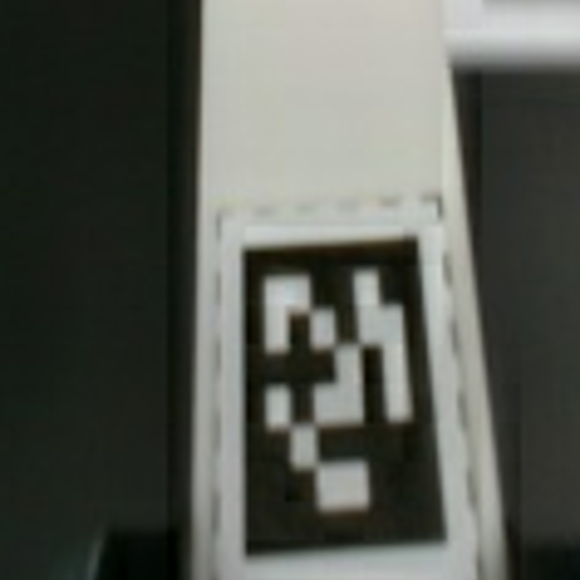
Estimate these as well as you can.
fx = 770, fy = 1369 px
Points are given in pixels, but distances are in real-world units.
Give an estimate of the distance between the point at column 36, row 17 and the point at column 130, row 503. A rough figure will do.
Answer: I get 0.08 metres.
From this vantage point, how far off is the point at column 130, row 503? A rough figure will do.
Answer: I'd estimate 0.21 metres.
Would the point at column 36, row 17 be more than 0.11 metres from the camera in this shot? (Y/N)
Answer: Y
Quick one: depth of the point at column 86, row 46? A rough figure will do.
Answer: About 0.22 metres from the camera.
Depth estimate for the point at column 110, row 351, please. A rough figure will do.
Answer: Approximately 0.21 metres.
please estimate depth for the point at column 115, row 41
A rough figure will do.
Answer: 0.22 metres.
please estimate depth for the point at column 533, row 17
A rough figure will do.
Answer: Somewhere near 0.23 metres.
